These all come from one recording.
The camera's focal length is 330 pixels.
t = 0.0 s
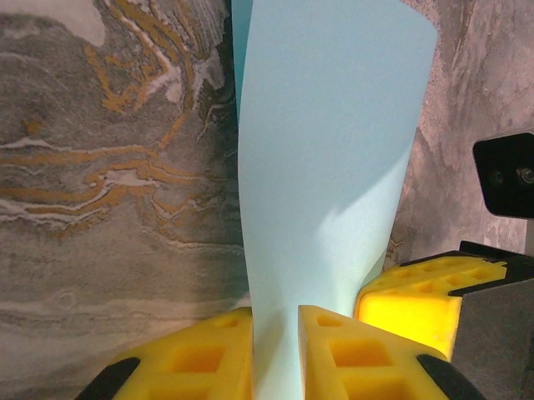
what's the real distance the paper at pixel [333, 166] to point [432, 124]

approx. 8.9 cm

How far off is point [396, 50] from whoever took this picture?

approx. 13.0 cm

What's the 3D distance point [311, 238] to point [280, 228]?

approx. 1.7 cm

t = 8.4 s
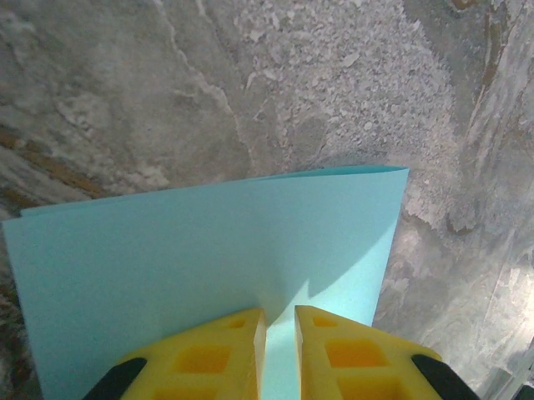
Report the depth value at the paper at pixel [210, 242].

approx. 7.3 cm

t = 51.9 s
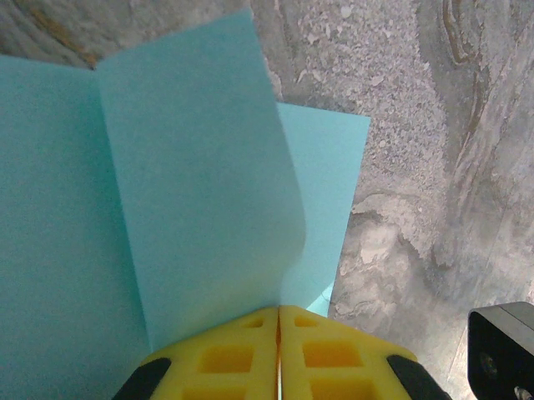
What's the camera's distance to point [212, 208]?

approx. 6.8 cm

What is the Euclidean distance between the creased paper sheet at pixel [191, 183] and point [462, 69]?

approx. 12.4 cm

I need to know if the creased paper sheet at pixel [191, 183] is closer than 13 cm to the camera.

yes

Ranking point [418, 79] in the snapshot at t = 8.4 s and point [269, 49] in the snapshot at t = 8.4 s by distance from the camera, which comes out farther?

point [418, 79] in the snapshot at t = 8.4 s

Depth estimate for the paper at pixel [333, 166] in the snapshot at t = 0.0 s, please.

approx. 11.8 cm

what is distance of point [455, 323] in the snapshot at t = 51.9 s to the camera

approx. 23.1 cm

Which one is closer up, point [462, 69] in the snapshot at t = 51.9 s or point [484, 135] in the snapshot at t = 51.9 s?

point [462, 69] in the snapshot at t = 51.9 s

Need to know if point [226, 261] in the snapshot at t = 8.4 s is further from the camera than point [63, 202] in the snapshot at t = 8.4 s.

yes

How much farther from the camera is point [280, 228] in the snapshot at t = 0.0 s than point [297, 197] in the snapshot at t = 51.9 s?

2.0 cm

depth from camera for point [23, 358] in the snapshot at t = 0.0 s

approx. 6.3 cm

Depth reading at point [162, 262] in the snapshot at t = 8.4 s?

approx. 6.8 cm

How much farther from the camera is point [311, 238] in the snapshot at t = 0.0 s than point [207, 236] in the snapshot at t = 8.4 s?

4.5 cm

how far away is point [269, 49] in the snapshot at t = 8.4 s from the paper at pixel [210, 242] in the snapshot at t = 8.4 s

approx. 4.4 cm

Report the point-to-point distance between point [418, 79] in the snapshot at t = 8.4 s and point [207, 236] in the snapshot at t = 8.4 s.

approx. 8.4 cm

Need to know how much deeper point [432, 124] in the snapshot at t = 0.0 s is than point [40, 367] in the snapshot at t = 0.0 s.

approx. 10.8 cm

